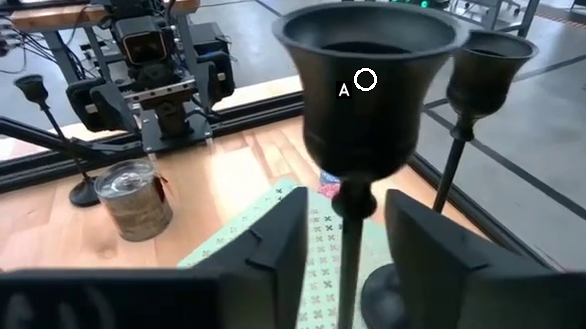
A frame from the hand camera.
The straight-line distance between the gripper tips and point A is 0.051 m.
